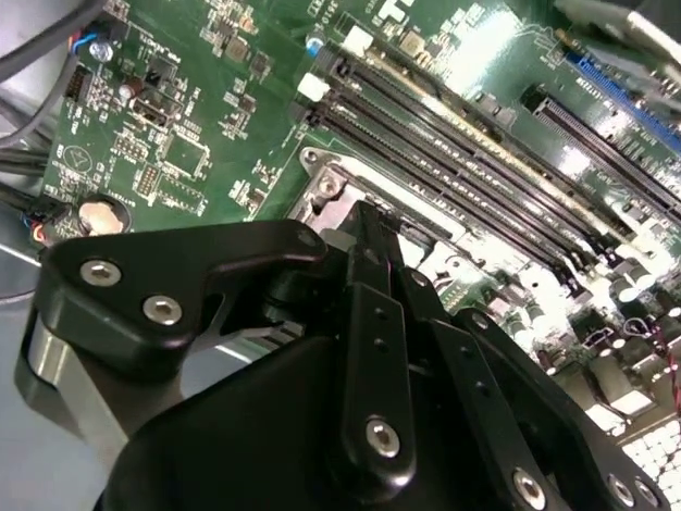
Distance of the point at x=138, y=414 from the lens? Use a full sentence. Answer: Relative to the camera, the point at x=138, y=414 sits at a depth of 6.5 centimeters.
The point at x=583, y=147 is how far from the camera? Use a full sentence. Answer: Relative to the camera, the point at x=583, y=147 sits at a depth of 16.4 centimeters.
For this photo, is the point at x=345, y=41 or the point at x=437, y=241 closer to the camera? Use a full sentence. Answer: Of the point at x=345, y=41 and the point at x=437, y=241, the camera is closer to the point at x=345, y=41.
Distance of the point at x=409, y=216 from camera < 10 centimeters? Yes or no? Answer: no
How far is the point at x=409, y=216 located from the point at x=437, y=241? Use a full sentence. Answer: The Euclidean distance from the point at x=409, y=216 to the point at x=437, y=241 measures 1.7 centimeters.
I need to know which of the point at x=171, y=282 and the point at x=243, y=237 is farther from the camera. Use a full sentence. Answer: Between the point at x=171, y=282 and the point at x=243, y=237, the object deeper in the scene is the point at x=243, y=237.
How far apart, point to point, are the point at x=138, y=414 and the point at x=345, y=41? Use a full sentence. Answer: The 3D distance between the point at x=138, y=414 and the point at x=345, y=41 comes to 12.3 centimeters.
